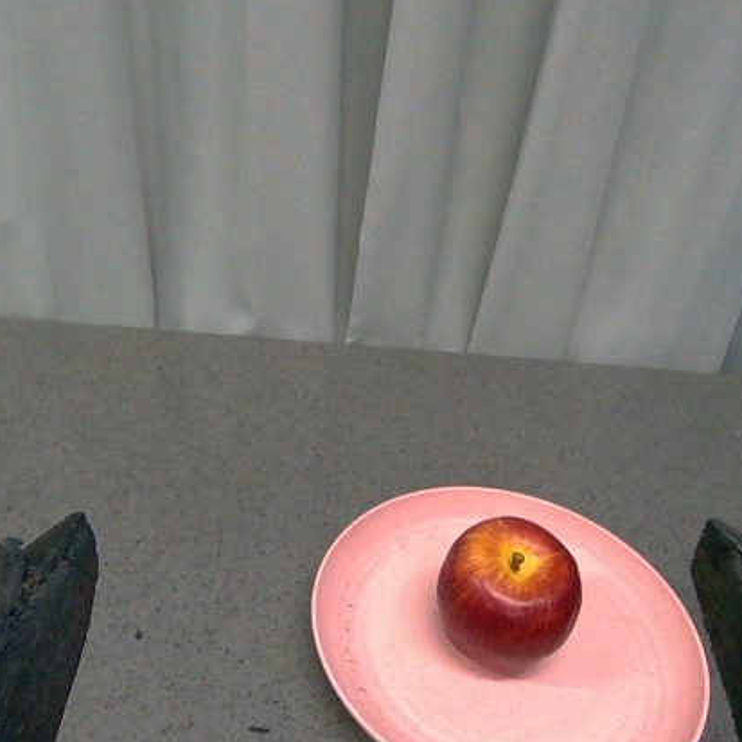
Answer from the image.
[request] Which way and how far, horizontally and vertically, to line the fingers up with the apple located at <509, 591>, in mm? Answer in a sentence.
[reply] To face the apple located at <509, 591> head-on, the hand should translate 89 mm to the right and 206 mm down.
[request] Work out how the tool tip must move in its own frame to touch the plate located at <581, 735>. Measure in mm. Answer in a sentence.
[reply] Relative to the jaws and in their own frame, the plate located at <581, 735> is 128 mm to the right, 274 mm down and 163 mm forward.
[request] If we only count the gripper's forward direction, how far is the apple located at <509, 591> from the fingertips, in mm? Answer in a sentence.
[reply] Along where the gripper points, the separation between its tips and the apple located at <509, 591> is 200 mm.
